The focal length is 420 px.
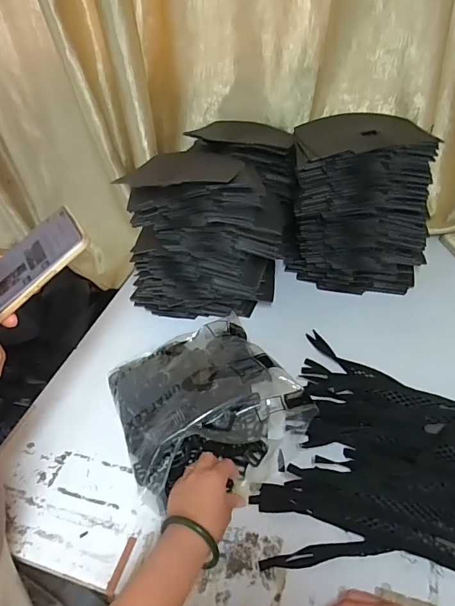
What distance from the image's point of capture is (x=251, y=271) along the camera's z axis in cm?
86.2

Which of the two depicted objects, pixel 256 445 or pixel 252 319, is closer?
pixel 256 445

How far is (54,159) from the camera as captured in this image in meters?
1.147

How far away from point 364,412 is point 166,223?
434 mm

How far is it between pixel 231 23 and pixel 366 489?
85.5 centimetres

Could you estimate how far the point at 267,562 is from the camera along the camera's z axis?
495 mm

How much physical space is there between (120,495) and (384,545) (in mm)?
344

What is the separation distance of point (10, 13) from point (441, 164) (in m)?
1.006

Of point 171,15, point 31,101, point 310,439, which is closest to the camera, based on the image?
point 310,439

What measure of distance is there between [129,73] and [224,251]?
0.443 meters

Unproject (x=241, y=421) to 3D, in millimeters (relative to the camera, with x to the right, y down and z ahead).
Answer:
(22, 181, 638)

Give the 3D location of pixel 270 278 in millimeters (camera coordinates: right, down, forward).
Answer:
(86, -48, 833)

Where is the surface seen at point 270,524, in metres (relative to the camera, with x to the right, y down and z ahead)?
(0.054, 0.283, 0.535)

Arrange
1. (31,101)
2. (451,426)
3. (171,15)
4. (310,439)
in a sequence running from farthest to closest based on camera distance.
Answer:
(31,101), (171,15), (310,439), (451,426)

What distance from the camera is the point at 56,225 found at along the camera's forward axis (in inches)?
16.52

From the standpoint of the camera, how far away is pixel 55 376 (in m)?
0.750

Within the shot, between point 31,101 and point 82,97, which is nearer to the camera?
point 82,97

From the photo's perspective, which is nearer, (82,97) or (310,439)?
(310,439)

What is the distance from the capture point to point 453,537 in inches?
18.95

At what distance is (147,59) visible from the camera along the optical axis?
3.036ft

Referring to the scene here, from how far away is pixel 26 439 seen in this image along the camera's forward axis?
65.7 cm

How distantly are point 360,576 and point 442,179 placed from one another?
2.542ft

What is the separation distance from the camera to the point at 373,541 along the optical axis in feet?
1.651
